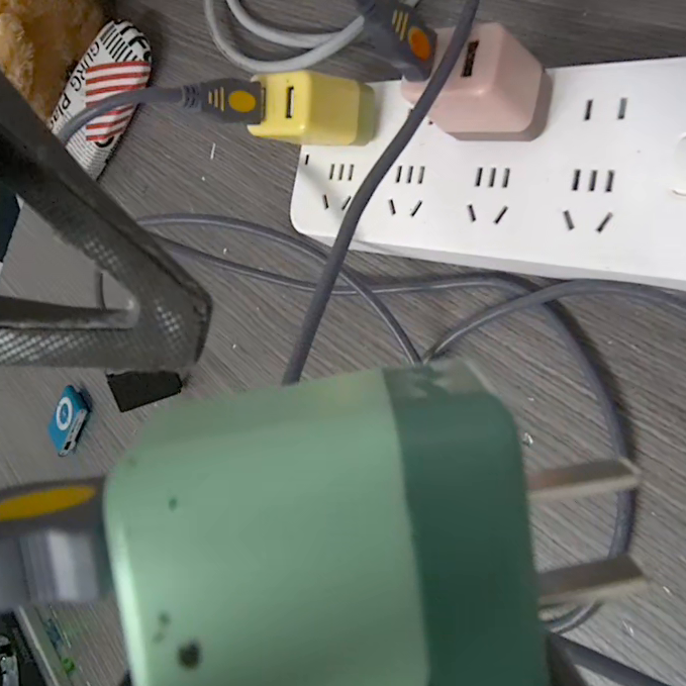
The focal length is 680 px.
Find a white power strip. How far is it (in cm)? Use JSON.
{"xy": [603, 201], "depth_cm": 24.4}
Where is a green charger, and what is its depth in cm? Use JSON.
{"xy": [320, 533], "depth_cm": 6.9}
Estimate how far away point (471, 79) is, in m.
0.235
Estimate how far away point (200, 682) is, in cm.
7.0
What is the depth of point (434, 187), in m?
0.294
